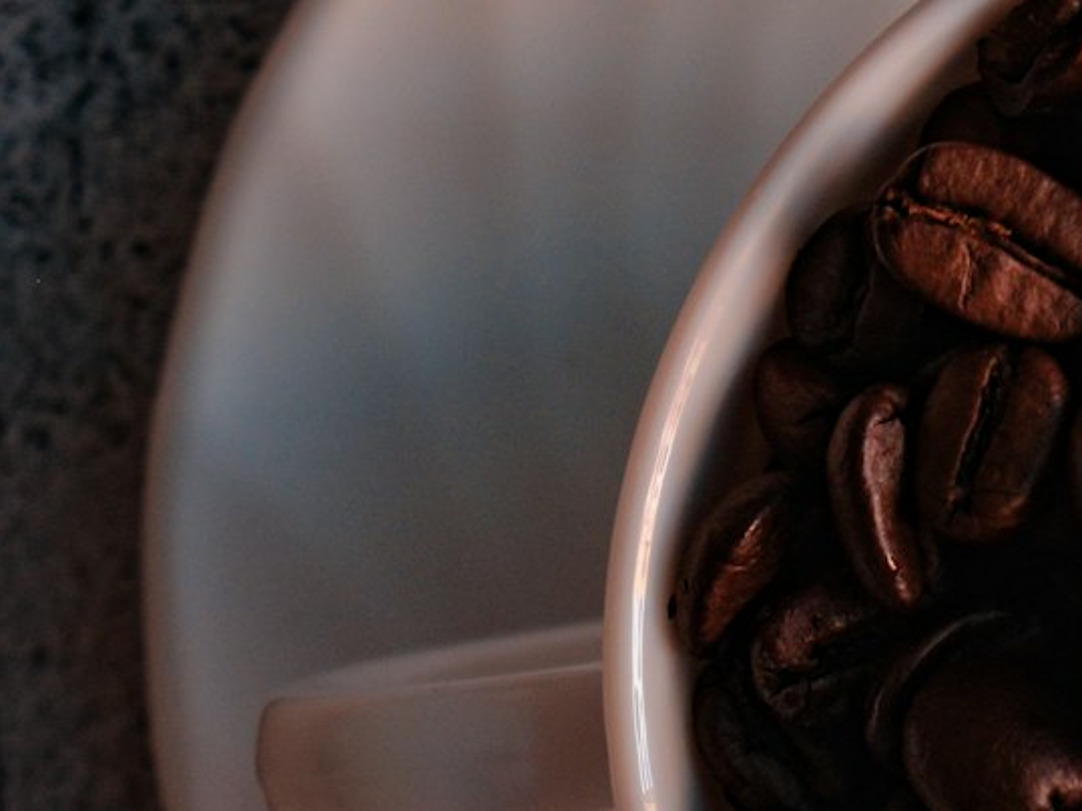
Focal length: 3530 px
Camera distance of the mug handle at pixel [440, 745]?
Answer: Depth: 0.186 m.
